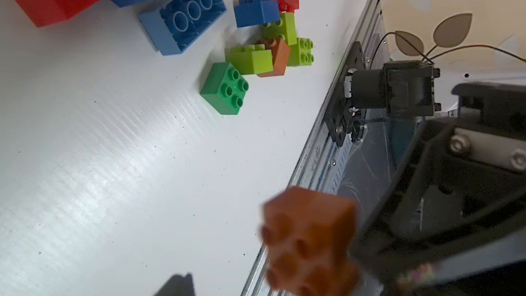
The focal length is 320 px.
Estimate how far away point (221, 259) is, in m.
0.29
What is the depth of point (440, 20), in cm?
75.7
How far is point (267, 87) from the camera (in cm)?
35.9
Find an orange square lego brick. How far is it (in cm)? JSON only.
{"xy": [278, 46], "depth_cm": 32.3}
